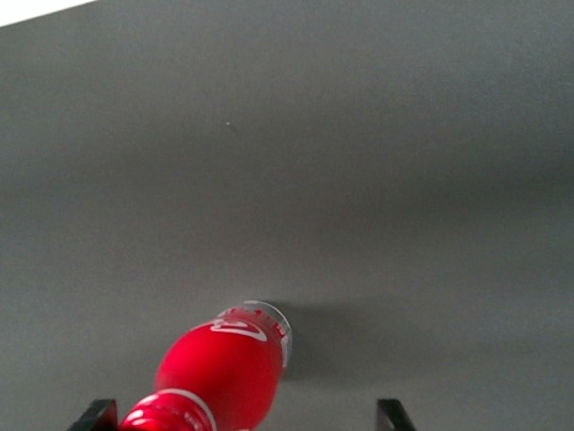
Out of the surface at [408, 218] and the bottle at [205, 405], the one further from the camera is the surface at [408, 218].
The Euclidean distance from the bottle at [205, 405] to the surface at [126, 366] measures 19.2 centimetres.
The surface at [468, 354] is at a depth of 29.8 centimetres.
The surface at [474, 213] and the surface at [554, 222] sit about 4.9 centimetres from each other.
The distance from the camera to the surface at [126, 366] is 31.2 centimetres.
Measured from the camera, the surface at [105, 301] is 31.8 centimetres away.
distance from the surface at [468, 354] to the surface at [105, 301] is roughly 24.2 centimetres
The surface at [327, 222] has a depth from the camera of 31.3 centimetres.
